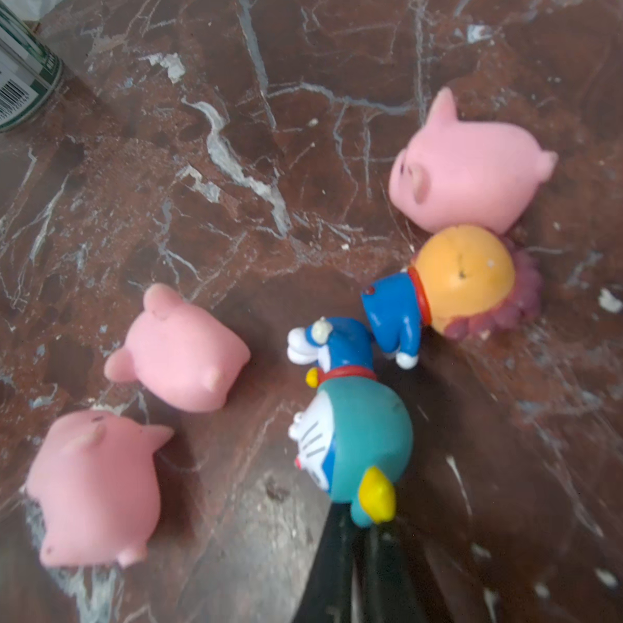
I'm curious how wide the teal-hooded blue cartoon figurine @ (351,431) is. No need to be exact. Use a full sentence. Side to side, the width of the teal-hooded blue cartoon figurine @ (351,431) is about 0.03 m.
